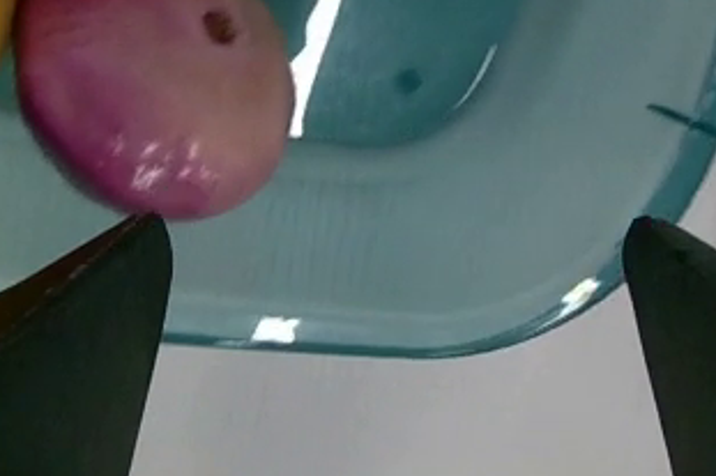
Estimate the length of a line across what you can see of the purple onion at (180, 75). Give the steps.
True span ≈ 6.7 cm
Opposite edges: (17, 75), (288, 75)
Span in pixels = 288 − 17 = 271 px
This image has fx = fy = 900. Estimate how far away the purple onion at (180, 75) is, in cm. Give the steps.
Depth = focal length × true span ÷ span in pixels = 900 × 6.7 ÷ 271 = 22.3 cm
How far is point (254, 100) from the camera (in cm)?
23.1
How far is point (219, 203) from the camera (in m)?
0.232
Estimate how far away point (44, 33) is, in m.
0.211
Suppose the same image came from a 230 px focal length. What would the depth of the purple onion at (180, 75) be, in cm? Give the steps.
Depth = focal length × true span ÷ span in pixels = 230 × 6.7 ÷ 271 = 5.7 cm
